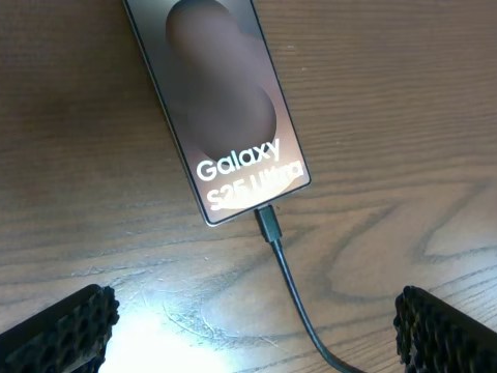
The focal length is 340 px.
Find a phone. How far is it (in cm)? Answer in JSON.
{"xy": [199, 35], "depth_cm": 20.2}
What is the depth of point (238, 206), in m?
0.210
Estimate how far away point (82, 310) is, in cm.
8.2
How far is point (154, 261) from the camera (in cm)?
20.0
